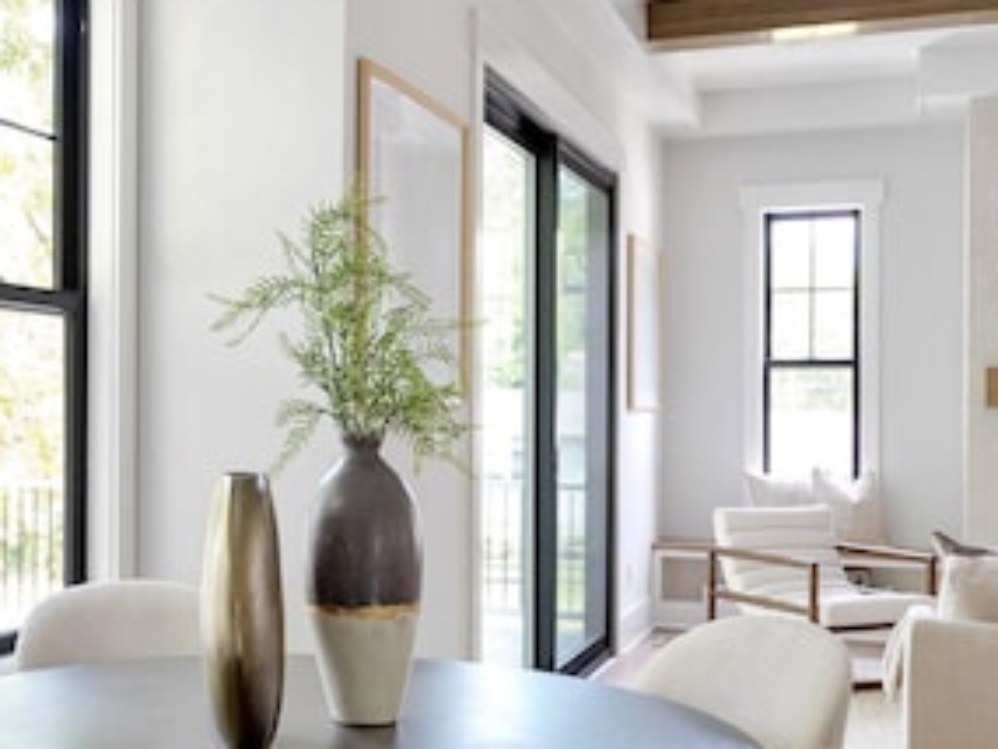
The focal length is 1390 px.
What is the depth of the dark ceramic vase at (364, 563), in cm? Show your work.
Endpoints: (364, 433), (364, 727)
Physical size ≈ 39.1 cm
Apparent size = 727 - 433 = 294 px
Distance = focal length · physical size / apparent size = 1390 · 39.1 / 294 = 184.9 cm
